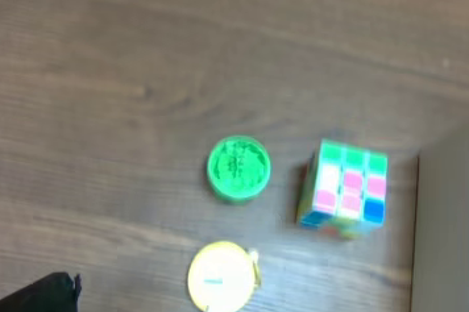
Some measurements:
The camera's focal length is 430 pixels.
Question: If something struck the colour puzzle cube near (343, 195) on its right as seen in the photo, would the colour puzzle cube near (343, 195) move toward the middle or the edge of the frame?
Answer: The middle

Question: If this photo were printed on thin paper and viewed through the back against a light, would the colour puzzle cube near (343, 195) appear to the right or left of the green round disc?
Answer: Left

